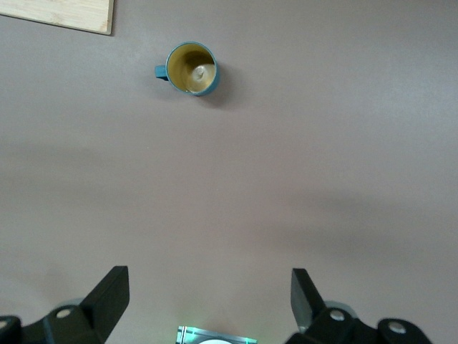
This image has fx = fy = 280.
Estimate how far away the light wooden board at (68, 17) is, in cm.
56.0
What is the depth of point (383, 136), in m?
0.538
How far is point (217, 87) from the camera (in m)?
0.539
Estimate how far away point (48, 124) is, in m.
0.576
